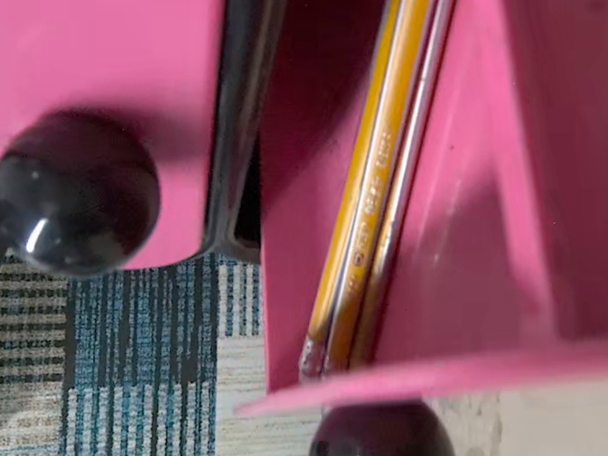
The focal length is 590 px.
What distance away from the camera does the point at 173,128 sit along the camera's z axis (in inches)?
4.89

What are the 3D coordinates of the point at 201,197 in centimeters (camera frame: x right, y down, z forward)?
(-2.5, -0.7, 15.1)

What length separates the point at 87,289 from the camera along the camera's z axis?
2.043 ft

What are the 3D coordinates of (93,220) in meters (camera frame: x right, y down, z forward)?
(-0.040, -0.002, 0.119)

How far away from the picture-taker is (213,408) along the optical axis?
63.2cm

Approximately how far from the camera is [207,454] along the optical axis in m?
0.628

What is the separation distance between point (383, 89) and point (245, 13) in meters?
0.047

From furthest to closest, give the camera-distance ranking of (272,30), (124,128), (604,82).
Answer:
(124,128) → (272,30) → (604,82)

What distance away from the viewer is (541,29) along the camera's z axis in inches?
2.32

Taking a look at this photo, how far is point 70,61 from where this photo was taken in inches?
4.12

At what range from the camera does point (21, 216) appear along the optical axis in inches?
4.69

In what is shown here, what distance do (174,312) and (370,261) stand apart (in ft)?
1.667

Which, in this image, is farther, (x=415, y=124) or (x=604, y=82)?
(x=415, y=124)

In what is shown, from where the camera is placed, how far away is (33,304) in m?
0.613

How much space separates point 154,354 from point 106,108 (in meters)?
0.541

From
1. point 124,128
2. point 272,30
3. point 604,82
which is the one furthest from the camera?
point 124,128

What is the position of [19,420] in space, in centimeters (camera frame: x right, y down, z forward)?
(-26.5, 16.9, 60.3)

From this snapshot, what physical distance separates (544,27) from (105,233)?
0.298 ft

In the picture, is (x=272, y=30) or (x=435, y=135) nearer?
(x=272, y=30)

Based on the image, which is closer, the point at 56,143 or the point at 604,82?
the point at 604,82

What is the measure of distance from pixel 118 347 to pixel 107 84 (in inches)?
21.66

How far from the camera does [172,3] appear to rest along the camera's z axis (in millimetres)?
94
